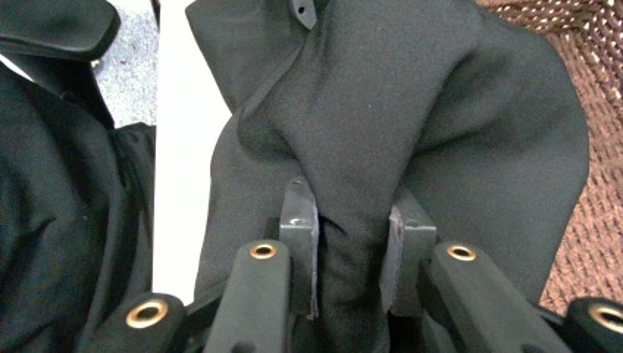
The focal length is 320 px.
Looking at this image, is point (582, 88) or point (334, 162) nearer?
point (334, 162)

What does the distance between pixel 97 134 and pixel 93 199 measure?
9.5 centimetres

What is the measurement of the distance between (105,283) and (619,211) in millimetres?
508

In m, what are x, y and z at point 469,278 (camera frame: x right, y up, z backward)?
(0.032, -0.021, -0.064)

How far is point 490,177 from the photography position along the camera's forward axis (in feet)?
0.393

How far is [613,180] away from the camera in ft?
1.061

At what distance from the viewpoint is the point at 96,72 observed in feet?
3.758

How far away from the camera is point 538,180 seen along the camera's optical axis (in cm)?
11.9

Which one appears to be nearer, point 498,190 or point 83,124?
point 498,190

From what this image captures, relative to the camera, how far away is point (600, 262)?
292mm

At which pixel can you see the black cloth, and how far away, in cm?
(412, 103), 8.5 cm

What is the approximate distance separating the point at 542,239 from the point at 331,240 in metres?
0.085

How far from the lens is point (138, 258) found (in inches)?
13.53

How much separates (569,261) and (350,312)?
0.995 feet

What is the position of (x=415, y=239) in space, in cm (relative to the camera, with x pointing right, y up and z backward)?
(2.5, -1.5, -7.7)

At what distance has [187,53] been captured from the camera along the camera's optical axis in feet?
1.212

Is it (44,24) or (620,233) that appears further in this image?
(44,24)

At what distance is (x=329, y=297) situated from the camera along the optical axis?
93 mm
